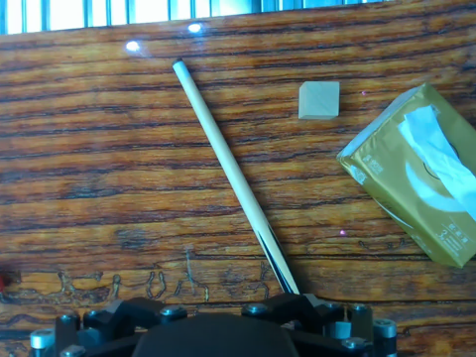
Does the width of the small tan cube @ (x=319, y=93) exceed 5.8cm?
A: No
B: Yes

A

The small tan cube @ (x=319, y=93) — depth?
A: 91.4cm
B: 60.0cm
C: 39.4cm

C

